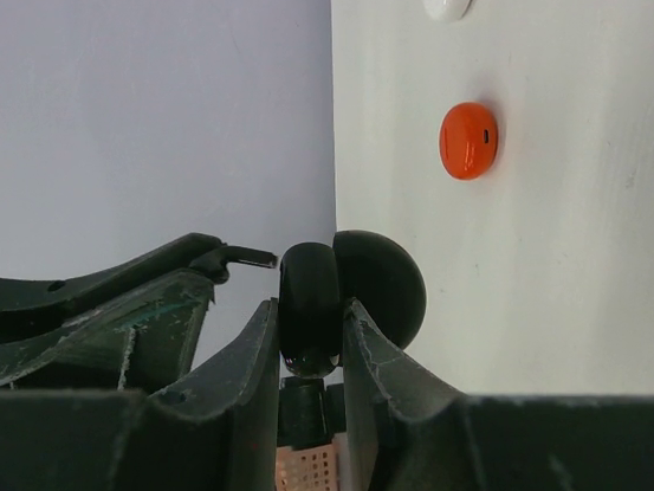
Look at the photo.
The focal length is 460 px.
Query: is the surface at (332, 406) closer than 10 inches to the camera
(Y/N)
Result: N
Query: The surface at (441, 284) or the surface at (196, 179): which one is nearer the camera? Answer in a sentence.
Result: The surface at (441, 284) is nearer.
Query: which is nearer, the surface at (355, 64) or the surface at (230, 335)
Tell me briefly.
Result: the surface at (355, 64)
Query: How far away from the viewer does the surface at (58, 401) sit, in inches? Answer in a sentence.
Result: That's 1.3 inches.
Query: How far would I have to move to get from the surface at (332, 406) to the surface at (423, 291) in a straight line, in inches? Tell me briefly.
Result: Estimated: 18.3 inches.
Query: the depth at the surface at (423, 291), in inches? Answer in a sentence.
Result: I'd estimate 6.4 inches.
